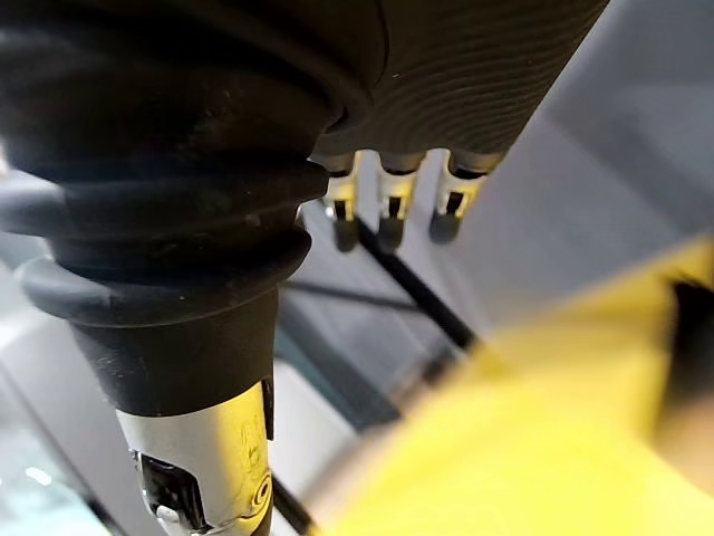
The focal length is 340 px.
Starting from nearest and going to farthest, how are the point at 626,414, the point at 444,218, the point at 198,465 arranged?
the point at 198,465, the point at 444,218, the point at 626,414

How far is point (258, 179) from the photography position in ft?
0.165

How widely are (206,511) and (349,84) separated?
9.0 centimetres

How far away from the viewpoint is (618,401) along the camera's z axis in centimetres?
27.1

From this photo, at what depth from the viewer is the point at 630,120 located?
1.882ft

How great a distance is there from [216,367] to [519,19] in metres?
0.076

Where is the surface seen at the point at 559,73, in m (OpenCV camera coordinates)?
(0.042, -0.042, 0.068)

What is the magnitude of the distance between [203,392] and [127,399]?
1.2 cm

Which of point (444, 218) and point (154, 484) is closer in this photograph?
point (154, 484)

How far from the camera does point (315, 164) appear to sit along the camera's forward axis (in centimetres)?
6.4

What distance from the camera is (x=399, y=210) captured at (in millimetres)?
171

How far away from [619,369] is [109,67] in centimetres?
38.6

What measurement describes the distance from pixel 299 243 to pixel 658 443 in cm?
28.2

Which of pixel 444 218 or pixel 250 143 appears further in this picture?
pixel 444 218

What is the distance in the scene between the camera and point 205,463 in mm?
71

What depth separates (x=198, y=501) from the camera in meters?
0.073

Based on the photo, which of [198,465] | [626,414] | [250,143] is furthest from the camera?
[626,414]

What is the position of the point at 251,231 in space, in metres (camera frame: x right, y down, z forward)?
(-0.016, -0.008, 0.055)

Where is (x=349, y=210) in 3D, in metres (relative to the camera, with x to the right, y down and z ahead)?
(0.000, -0.036, 0.171)

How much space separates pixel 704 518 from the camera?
6.47 inches

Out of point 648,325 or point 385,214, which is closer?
point 385,214

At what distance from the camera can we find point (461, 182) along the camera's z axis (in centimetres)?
12.3

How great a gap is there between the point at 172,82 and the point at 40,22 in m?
0.014
